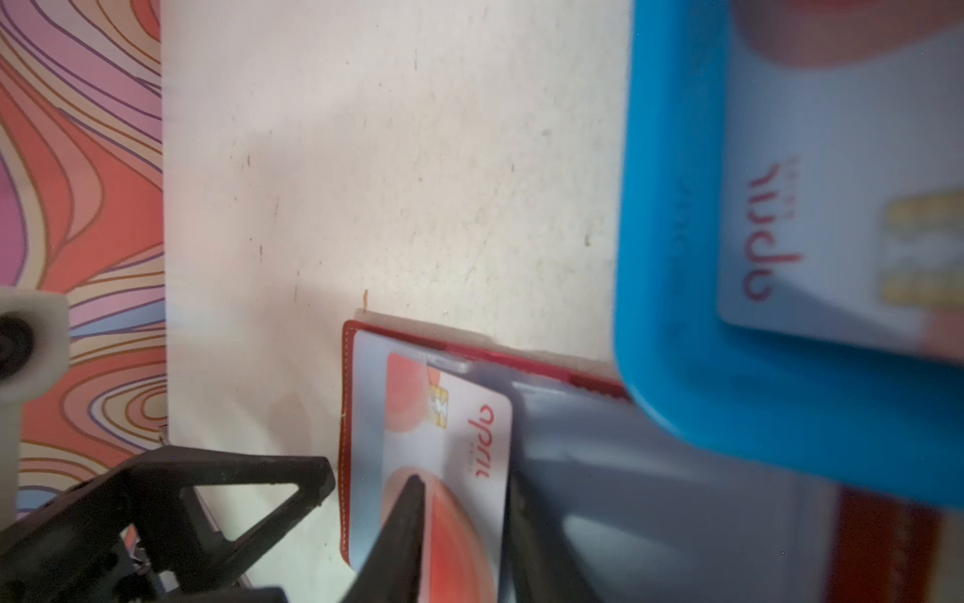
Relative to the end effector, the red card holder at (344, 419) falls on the left.
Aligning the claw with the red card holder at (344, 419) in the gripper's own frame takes 2.0 in left and 1.0 in down.
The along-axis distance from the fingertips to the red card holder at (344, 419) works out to 2.1 in.
